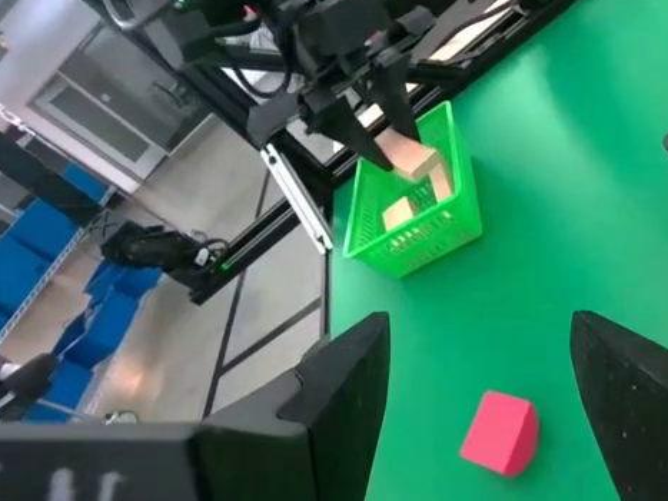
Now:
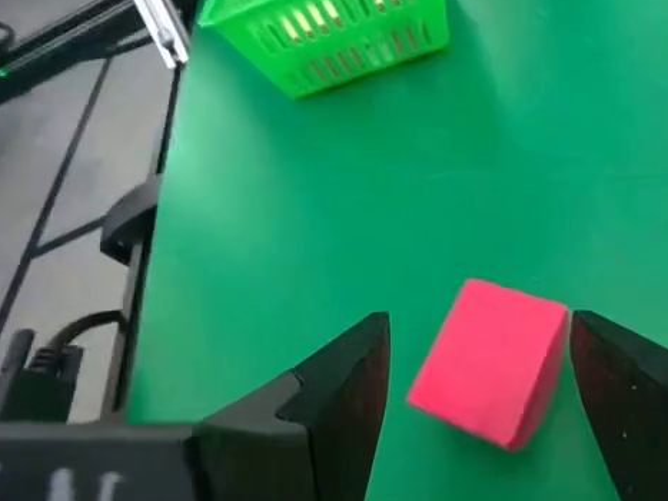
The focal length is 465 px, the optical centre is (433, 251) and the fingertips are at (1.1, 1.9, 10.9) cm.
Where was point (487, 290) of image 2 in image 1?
[496, 396]
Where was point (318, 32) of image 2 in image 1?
[412, 242]
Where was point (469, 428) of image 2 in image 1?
[489, 467]
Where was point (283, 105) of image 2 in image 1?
[394, 280]
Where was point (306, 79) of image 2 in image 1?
[405, 267]
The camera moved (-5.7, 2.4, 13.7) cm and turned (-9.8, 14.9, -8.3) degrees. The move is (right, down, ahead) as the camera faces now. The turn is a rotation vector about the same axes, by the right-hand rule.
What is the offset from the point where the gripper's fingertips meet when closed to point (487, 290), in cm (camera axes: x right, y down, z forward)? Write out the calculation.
Match in image 1: (496, 396)
Lens distortion: small
Corrected for the turn = (496, 396) rotated by (9.8, -14.9, 8.3) degrees = (359, 311)
Shift in x = 359 − 487 = -128 px
Pixels from centre = 359 − 433 = -74 px
Depth = (focal length × move right − pixels from centre × move ahead) / shift = (465 × (-5.7) − (-74) × 13.7) / (-128) = (-2650.5 − (-1013.8)) / (-128) = -1636.7 / (-128) = 12.8 cm
Right of the camera = (x − centre x) × depth / focal length = (487 − 433) × 12.8 / 465 = 1.5 cm
Down from the camera = (y − centre y) × depth / focal length = (290 − 251) × 12.8 / 465 = 1.1 cm
Offset = (right, down, depth) − fingertips = (1.5, 1.1, 12.8) − (1.1, 1.9, 10.9) = (0.4, -0.8, 1.9) cm
Between the fingers? no
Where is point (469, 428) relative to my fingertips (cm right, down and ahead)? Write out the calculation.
Match in image 1: (489, 467)
Lens distortion: small
Corrected for the turn = (489, 467) rotated by (9.8, -14.9, 8.3) degrees = (343, 375)
Shift in x = 343 − 469 = -126 px
Pixels from centre = 343 − 433 = -90 px
Depth = (focal length × move right − pixels from centre × move ahead) / shift = (465 × (-5.7) − (-90) × 13.7) / (-126) = (-2650.5 − (-1233)) / (-126) = -1417.5 / (-126) = 11.2 cm
Right of the camera = (x − centre x) × depth / focal length = (469 − 433) × 11.2 / 465 = 0.9 cm
Down from the camera = (y − centre y) × depth / focal length = (428 − 251) × 11.2 / 465 = 4.3 cm
Offset = (right, down, depth) − fingertips = (0.9, 4.3, 11.2) − (1.1, 1.9, 10.9) = (-0.2, 2.4, 0.3) cm
Between the fingers? no
